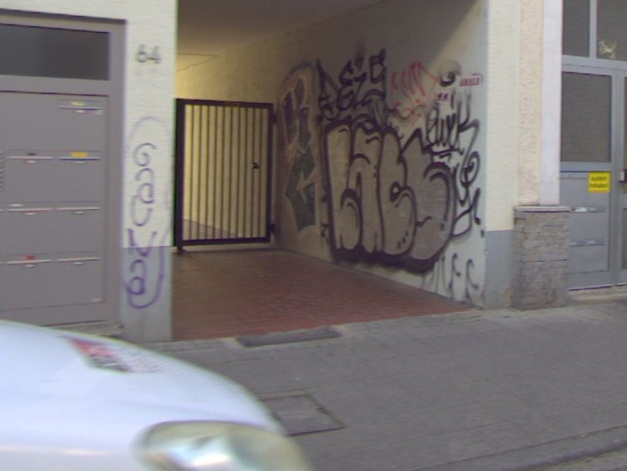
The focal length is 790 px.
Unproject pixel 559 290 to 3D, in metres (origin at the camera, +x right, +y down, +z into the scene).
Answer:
(2.30, 0.50, 7.23)

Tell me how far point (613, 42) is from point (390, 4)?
3140 mm

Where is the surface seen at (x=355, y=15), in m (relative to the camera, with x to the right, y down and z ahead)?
(0.49, -2.44, 8.94)

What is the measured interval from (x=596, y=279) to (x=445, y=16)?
305 centimetres

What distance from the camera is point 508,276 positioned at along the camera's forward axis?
282 inches

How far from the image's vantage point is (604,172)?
7.93m

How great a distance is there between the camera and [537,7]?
699cm

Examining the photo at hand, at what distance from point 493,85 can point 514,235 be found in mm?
1303

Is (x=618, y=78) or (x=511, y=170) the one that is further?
(x=618, y=78)

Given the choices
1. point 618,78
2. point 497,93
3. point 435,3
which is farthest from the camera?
point 618,78

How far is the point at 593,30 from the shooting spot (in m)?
9.36

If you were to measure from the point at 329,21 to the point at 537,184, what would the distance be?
3712mm

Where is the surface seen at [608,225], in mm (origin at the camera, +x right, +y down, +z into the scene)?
(3087, -87, 7993)

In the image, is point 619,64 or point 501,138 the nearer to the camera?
point 501,138

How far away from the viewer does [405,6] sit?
794 centimetres

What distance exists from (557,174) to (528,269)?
1.15m

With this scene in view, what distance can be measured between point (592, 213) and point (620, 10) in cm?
292

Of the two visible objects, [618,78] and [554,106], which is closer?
[554,106]

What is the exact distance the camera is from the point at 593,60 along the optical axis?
25.3 ft

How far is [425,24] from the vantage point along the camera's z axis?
25.0ft

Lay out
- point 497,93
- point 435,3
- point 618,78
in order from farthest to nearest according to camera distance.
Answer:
1. point 618,78
2. point 435,3
3. point 497,93

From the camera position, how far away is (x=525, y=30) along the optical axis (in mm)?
6939

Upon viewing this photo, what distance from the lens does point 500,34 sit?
6.83 meters
